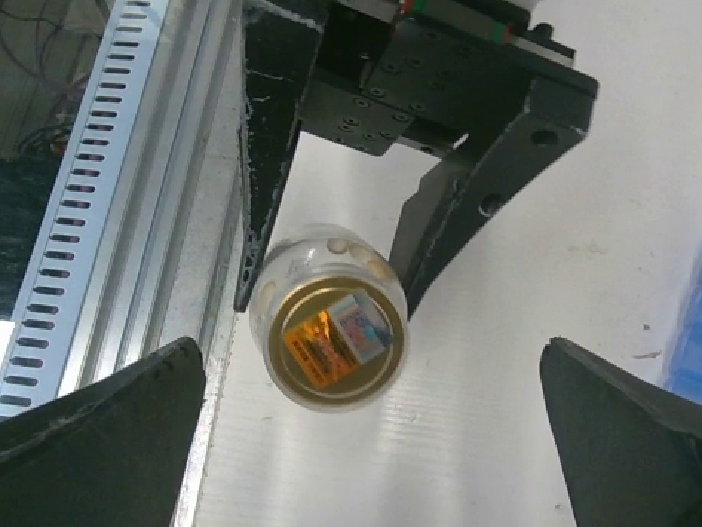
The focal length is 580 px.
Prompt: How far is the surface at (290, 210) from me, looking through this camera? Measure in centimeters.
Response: 34.9 cm

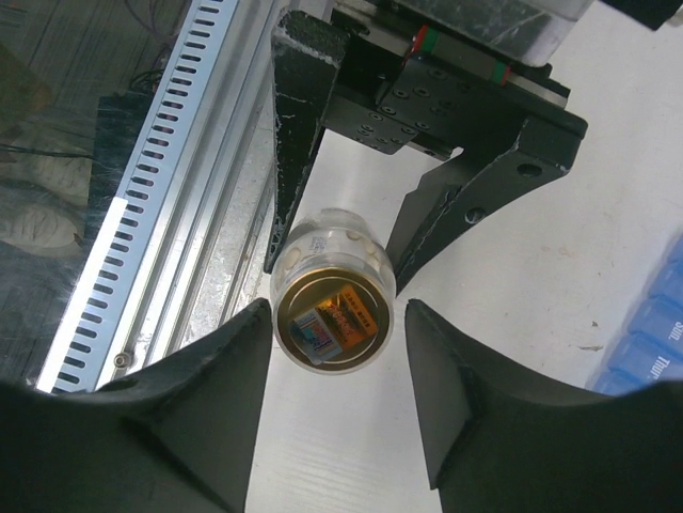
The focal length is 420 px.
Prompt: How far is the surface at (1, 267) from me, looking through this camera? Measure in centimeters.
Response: 30.6 cm

